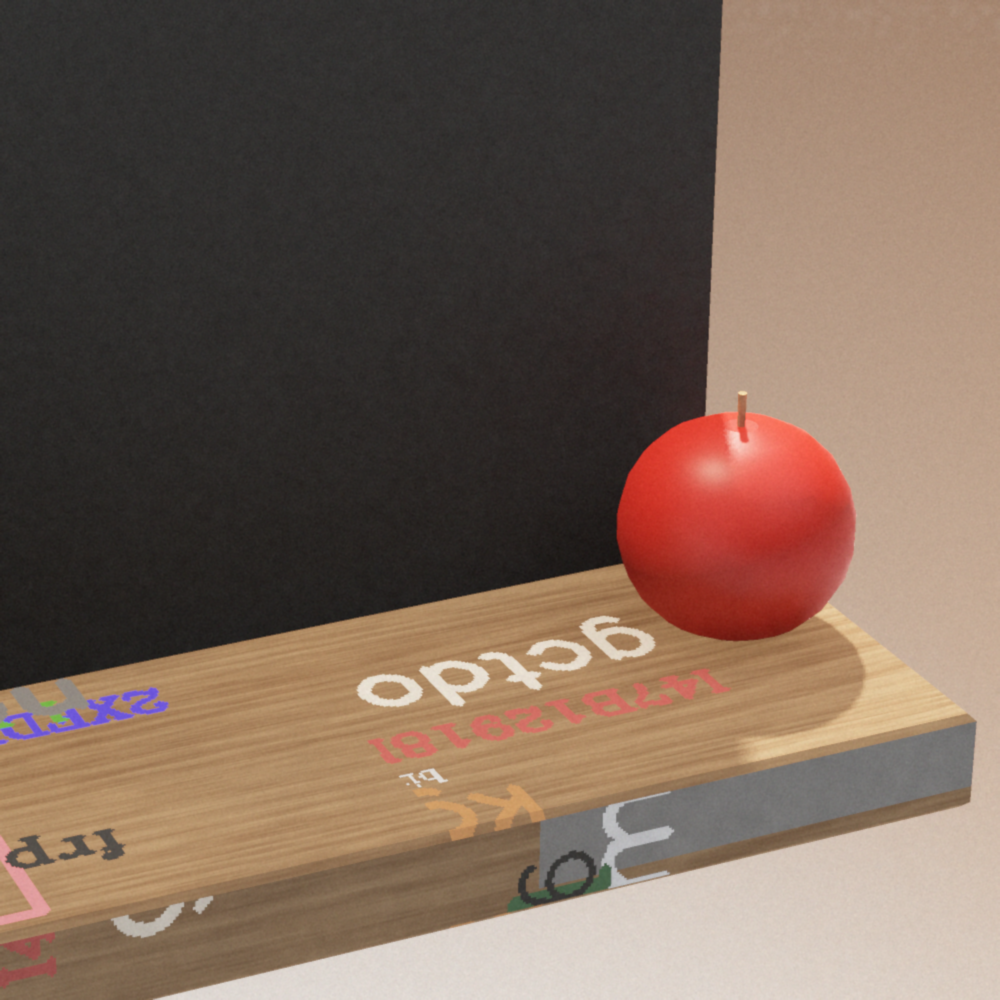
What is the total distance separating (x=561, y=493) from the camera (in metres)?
1.02

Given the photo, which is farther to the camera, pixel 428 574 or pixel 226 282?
pixel 428 574

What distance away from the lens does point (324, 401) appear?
3.195 feet

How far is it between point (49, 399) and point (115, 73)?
0.304ft

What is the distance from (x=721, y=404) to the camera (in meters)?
2.72

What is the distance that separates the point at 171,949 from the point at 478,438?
204 mm

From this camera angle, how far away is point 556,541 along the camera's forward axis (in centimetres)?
102.9

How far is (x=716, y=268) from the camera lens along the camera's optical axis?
300.4 centimetres

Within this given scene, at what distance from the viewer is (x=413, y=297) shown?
3.196 feet

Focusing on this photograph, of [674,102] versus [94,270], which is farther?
[674,102]

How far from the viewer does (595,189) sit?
0.99m

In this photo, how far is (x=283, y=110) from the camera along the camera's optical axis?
3.060ft

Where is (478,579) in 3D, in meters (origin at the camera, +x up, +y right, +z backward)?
(-0.024, -0.006, -1.022)

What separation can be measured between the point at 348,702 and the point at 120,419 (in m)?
0.10

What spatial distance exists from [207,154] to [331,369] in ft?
0.26

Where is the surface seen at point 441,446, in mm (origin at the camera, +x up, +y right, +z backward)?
(16, -17, -998)

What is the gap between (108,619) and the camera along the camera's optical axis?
3.181ft

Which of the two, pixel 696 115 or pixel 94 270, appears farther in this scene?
pixel 696 115

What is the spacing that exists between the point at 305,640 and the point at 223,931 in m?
0.14

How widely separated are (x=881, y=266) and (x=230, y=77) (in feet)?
7.00

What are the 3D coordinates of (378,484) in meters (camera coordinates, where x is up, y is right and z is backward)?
(0.005, -0.035, -0.993)
